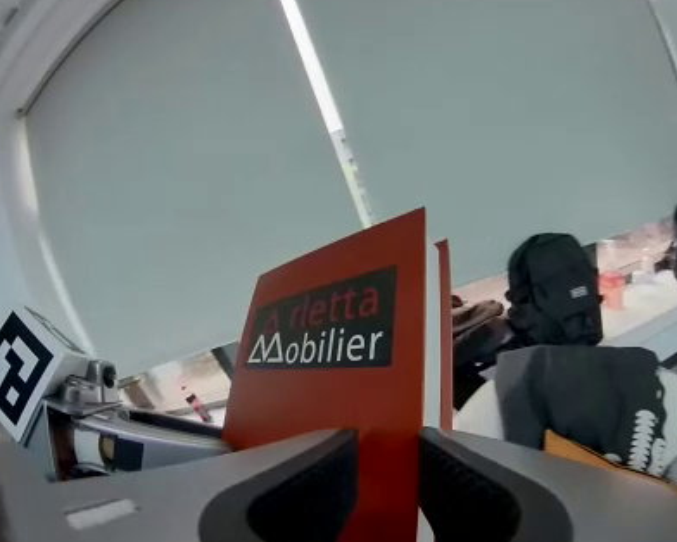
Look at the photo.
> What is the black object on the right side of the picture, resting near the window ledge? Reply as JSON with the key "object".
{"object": "backpack"}
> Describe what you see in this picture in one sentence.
A red book with "Mobilier" on its cover stands upright at my gripper's dark fingertips, with large pale window blinds behind it, a black bag on the right and a box with a black-and-white marker on the left.
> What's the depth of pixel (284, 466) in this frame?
About 66 mm.
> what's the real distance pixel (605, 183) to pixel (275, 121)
1261 mm or so.
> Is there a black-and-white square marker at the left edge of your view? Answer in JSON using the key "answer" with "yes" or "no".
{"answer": "yes"}
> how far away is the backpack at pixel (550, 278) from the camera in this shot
Maybe 700 mm.
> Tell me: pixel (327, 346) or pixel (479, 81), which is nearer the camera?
It looks like pixel (327, 346) is nearer.
